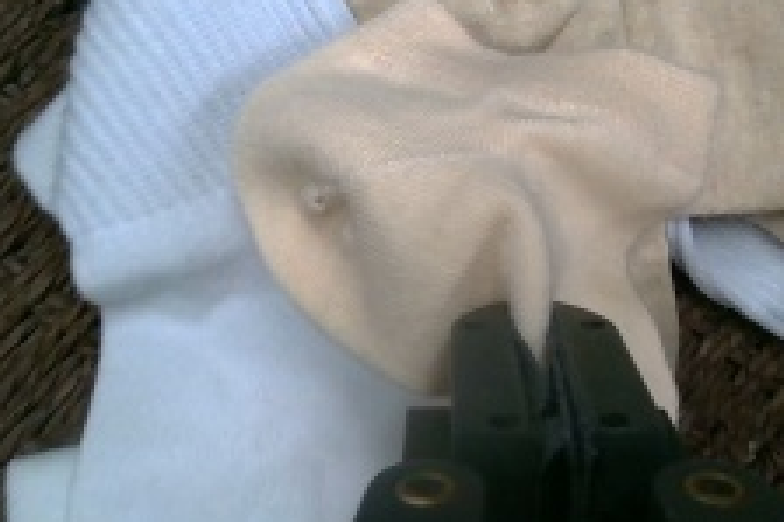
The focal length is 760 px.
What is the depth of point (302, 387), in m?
0.153
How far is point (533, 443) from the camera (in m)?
0.080
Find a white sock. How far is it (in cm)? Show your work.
Location: (736, 261)
Edges: (729, 303), (767, 237)
Span in the image = √((767 - 729)² + (303 - 237)²) = 76 px
Actual span ≈ 1.8 cm
Depth = focal length · actual span / span in the image = 760 · 1.8 / 76 = 18.0 cm
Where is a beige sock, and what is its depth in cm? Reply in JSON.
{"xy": [467, 176], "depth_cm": 11.1}
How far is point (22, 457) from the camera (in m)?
0.157
